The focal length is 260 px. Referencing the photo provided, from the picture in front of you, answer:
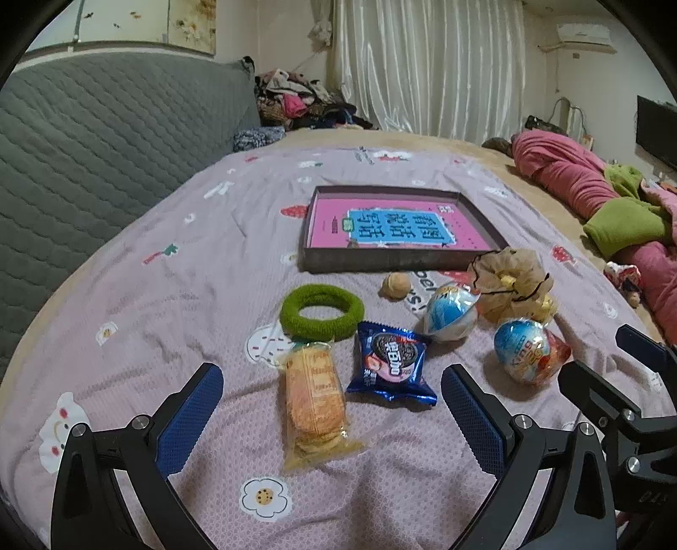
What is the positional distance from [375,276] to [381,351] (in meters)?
0.135

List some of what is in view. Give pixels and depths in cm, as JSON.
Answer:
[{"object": "cracker pack", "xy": [315, 398], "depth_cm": 16.8}]

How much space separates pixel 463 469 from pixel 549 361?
109mm

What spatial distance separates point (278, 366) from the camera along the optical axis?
21.5 cm

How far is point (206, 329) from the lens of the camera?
9.53 inches

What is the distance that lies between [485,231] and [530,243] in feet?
0.343

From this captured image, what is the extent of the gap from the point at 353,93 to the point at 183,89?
190.2cm

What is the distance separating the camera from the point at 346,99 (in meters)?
2.006

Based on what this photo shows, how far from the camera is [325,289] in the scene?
275 millimetres

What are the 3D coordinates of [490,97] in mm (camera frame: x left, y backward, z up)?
(-1711, -1890, 2112)

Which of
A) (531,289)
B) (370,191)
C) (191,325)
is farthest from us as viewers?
(370,191)

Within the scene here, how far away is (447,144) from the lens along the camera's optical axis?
119.5 centimetres

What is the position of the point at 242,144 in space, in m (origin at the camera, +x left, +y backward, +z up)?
(0.448, -1.077, 0.707)

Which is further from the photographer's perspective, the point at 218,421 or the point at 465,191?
the point at 465,191

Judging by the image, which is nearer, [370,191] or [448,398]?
[448,398]

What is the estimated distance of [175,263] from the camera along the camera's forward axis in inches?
12.70

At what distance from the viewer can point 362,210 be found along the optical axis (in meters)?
0.460

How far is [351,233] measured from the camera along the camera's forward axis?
1.311 ft
